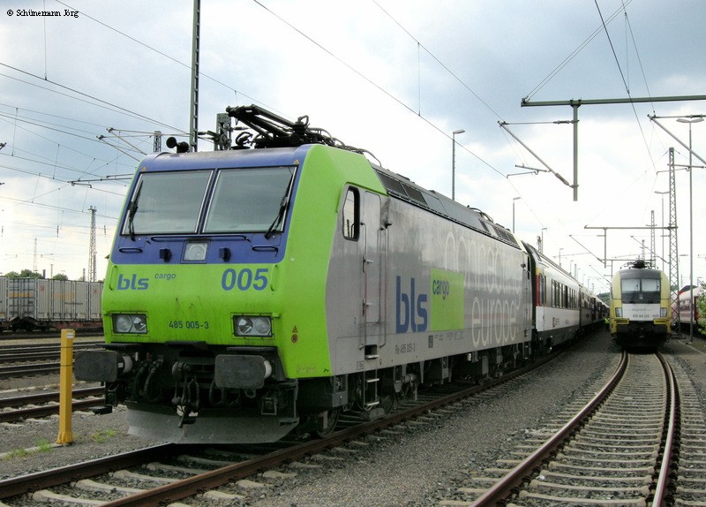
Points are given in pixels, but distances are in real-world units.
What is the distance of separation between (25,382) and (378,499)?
10800 mm

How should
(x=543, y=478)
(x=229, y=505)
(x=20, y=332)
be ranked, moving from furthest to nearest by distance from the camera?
(x=20, y=332)
(x=543, y=478)
(x=229, y=505)

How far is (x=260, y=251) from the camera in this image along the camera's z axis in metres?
7.13

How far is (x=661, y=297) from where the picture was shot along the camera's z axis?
28016 millimetres

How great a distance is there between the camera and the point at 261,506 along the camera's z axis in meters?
5.95

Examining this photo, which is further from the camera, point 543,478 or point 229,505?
point 543,478

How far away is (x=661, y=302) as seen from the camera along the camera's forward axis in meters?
28.0

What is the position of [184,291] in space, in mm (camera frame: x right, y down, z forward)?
(-1738, 397, 7262)

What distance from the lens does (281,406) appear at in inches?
274

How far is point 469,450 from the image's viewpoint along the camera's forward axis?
8.85 metres

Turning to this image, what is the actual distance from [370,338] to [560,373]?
1325 centimetres

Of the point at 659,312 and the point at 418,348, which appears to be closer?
the point at 418,348

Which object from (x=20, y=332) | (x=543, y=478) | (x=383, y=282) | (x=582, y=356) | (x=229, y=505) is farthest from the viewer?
(x=20, y=332)

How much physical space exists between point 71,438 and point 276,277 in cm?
370

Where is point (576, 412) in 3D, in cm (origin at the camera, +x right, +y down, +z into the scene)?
(384, 273, 1205)

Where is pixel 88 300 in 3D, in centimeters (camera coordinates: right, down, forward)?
(-1574, 281, 4181)

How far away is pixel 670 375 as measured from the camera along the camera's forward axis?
62.2ft

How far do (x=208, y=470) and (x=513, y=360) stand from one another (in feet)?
43.5

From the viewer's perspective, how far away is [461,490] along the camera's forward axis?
6711 mm

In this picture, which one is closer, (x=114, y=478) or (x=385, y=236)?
(x=114, y=478)

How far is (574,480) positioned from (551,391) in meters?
8.29

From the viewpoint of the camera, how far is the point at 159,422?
736 centimetres

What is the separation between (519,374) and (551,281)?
767 centimetres
